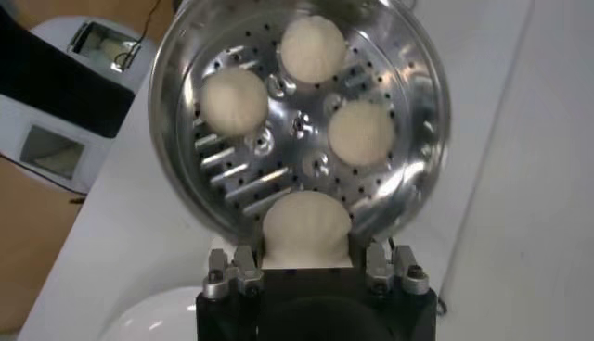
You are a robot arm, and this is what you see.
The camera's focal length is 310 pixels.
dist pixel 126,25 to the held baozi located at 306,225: 142.3 cm
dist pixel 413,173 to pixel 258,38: 24.4 cm
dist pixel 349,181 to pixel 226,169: 14.4 cm
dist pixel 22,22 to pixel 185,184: 148.4 cm
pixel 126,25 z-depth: 125.9 cm
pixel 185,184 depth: 30.1 cm
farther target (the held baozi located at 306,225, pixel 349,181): pixel 349,181
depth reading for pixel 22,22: 121.4 cm
